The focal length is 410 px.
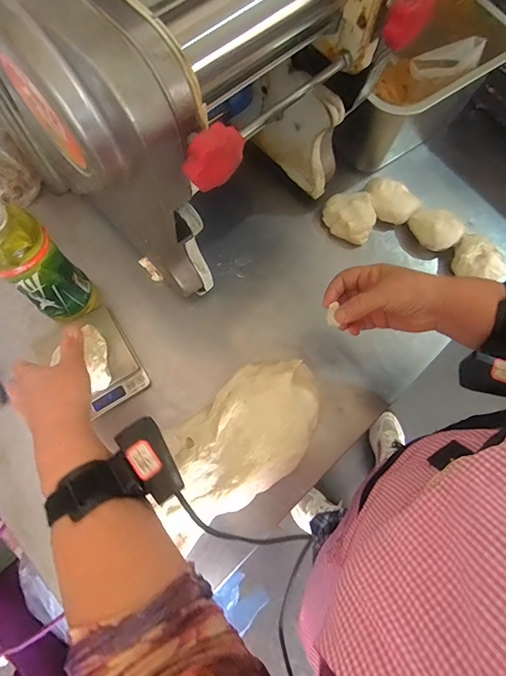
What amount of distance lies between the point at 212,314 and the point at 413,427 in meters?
0.932

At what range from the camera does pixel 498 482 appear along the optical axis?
0.249m

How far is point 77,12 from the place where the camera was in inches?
9.25

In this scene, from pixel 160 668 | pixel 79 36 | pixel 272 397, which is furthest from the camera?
pixel 272 397

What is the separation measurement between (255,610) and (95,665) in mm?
814

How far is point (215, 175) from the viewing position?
0.278 metres

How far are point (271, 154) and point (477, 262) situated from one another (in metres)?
0.331

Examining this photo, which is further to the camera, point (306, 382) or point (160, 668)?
point (306, 382)

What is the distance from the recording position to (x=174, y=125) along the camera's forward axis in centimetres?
26.0

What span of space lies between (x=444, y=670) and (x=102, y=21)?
0.387 m

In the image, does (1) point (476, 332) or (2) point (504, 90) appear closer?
(1) point (476, 332)

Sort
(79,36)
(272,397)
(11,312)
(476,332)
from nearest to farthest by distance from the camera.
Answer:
(79,36) < (476,332) < (272,397) < (11,312)

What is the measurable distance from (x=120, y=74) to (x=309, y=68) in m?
0.363

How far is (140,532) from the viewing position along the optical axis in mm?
327

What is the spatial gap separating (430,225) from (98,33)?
47.9 centimetres

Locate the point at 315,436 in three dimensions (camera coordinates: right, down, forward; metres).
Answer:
(0.089, 0.137, 0.590)

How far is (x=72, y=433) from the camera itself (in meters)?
0.362

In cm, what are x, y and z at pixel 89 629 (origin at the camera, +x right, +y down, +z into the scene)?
(-10.3, 18.5, 27.9)

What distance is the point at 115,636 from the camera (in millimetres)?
273

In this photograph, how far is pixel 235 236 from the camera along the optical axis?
0.599 m

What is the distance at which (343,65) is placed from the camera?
378mm

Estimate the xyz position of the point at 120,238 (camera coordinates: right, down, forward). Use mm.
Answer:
(-187, -142, 583)

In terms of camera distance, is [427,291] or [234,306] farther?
[234,306]
